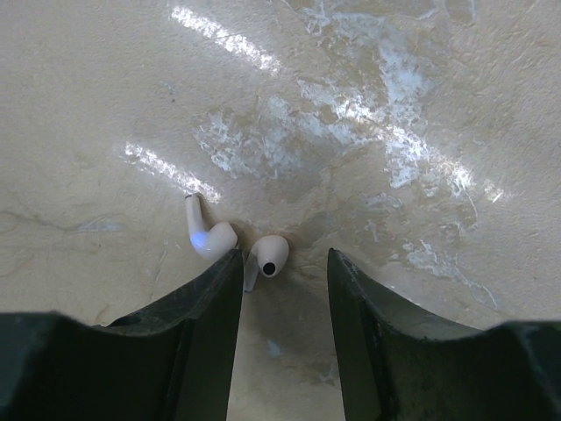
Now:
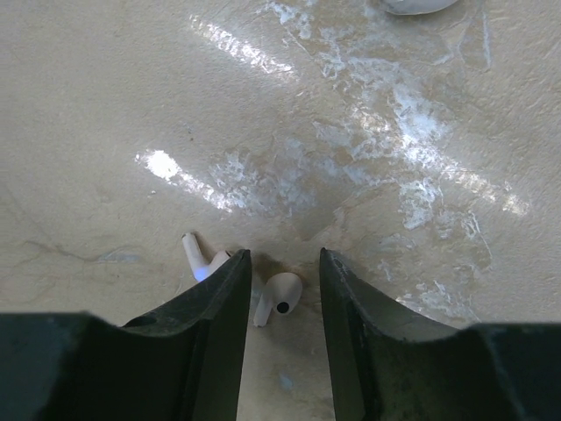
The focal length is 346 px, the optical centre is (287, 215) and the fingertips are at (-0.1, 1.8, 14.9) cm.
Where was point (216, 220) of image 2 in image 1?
[201, 184]
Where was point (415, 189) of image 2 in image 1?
[400, 148]
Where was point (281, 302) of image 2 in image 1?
[267, 262]
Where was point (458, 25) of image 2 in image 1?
out of view
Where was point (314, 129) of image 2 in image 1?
[298, 87]
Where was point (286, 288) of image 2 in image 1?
[272, 250]
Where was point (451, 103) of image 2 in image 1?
[437, 58]
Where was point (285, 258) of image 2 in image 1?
[271, 221]
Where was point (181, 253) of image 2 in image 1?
[165, 220]
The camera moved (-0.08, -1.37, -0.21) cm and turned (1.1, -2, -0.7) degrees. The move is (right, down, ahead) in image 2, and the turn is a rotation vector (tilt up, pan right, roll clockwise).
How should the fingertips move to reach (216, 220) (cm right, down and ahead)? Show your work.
In image 1: (201, 184)
Lens distortion: small
With the camera's turn undone = (201, 184) rotated by (-1.1, 2, 0.7) degrees = (214, 190)
Parallax in y = 190 - 220 = -30 px
Pixels from centre = 190 - 215 = -25 px
Depth = (focal length * move down - pixels from centre * move ahead) / parallax = (346 * (-1.37) - (-25) * (-0.21)) / (-30) = (-474.02 - 5.25) / (-30) = -479.27 / (-30) = 16.0 cm
Right of the camera = (x - centre x) * depth / focal length = (216 - 287) * 16.0 / 346 = -3.3 cm
Down from the camera = (y - centre y) * depth / focal length = (220 - 215) * 16.0 / 346 = 0.2 cm
From the fingertips = (right, down, depth) - fingertips = (-3.3, 0.2, 16.0) - (-0.1, 1.8, 14.9) = (-3.2, -1.6, 1.1) cm
Would closing now pinch that exact spot? no
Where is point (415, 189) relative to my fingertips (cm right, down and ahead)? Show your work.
In image 1: (400, 148)
Lens distortion: small
With the camera's turn undone = (400, 148) rotated by (-1.1, 2, 0.7) degrees = (414, 156)
Parallax in y = 156 - 189 = -33 px
Pixels from centre = 156 - 215 = -59 px
Depth = (focal length * move down - pixels from centre * move ahead) / parallax = (346 * (-1.37) - (-59) * (-0.21)) / (-33) = (-474.02 - 12.39) / (-33) = -486.41 / (-33) = 14.7 cm
Right of the camera = (x - centre x) * depth / focal length = (415 - 287) * 14.7 / 346 = 5.4 cm
Down from the camera = (y - centre y) * depth / focal length = (189 - 215) * 14.7 / 346 = -1.1 cm
From the fingertips = (right, down, depth) - fingertips = (5.4, -1.1, 14.7) - (-0.1, 1.8, 14.9) = (5.5, -2.9, -0.2) cm
Would closing now pinch that exact spot? no
